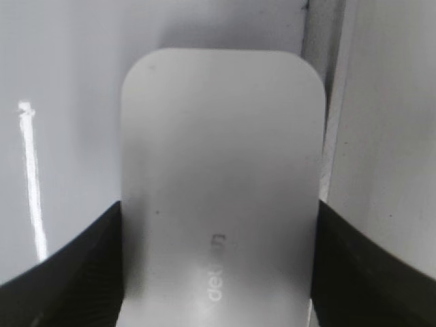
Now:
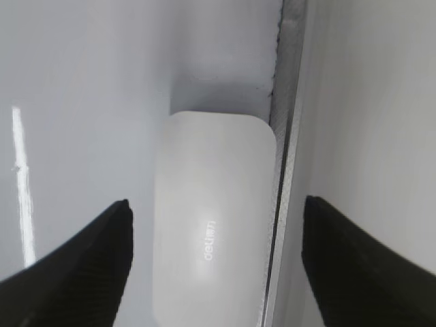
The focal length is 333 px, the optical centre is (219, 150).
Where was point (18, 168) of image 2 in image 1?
out of view
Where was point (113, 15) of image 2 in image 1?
out of view
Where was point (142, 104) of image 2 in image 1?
[115, 31]
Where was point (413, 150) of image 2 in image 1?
out of view
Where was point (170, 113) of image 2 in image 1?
[156, 44]
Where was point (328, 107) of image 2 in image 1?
[388, 31]
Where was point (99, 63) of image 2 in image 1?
out of view
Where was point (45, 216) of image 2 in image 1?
out of view
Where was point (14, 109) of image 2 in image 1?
out of view
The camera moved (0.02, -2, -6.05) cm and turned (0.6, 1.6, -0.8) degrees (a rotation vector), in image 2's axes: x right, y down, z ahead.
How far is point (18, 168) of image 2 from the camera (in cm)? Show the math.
Same point in image 1: out of view, so can't triangulate
Estimated depth ≈ 20.8 cm
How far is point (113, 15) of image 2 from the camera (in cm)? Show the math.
Same point in image 1: out of view, so can't triangulate
Estimated depth ≈ 18.4 cm
